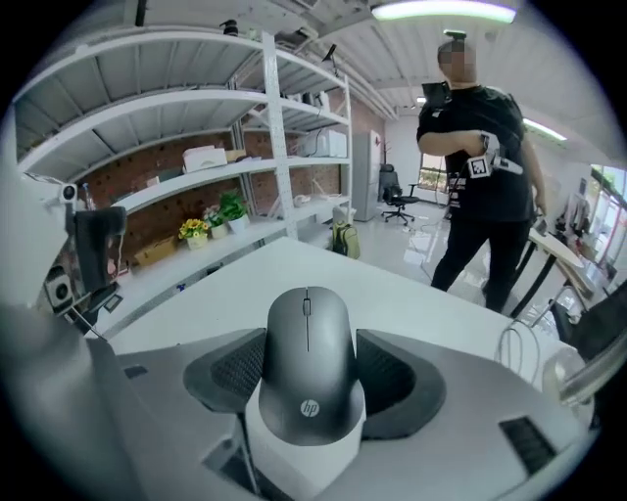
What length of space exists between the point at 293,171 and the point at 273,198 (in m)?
0.46

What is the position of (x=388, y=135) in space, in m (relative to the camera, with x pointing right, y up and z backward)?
(2.334, 3.699, -3.481)

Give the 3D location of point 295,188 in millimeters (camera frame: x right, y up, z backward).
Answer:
(-215, 878, -1803)

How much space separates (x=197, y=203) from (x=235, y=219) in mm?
505

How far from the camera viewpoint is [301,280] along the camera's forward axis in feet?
0.93

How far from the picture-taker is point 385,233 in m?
2.14

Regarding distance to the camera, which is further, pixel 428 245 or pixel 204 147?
pixel 428 245

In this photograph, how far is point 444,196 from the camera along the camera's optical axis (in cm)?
335.6

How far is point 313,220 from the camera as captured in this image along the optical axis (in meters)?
2.24

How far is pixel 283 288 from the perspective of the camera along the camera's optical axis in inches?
10.65

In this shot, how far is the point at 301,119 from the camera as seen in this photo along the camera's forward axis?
1084 millimetres

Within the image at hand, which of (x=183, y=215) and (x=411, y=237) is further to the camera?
(x=411, y=237)

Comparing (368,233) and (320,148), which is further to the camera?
(368,233)

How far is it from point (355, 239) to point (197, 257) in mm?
1434

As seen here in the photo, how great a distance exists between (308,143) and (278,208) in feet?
2.55

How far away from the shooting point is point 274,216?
1.19 metres

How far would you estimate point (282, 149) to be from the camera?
2.775ft
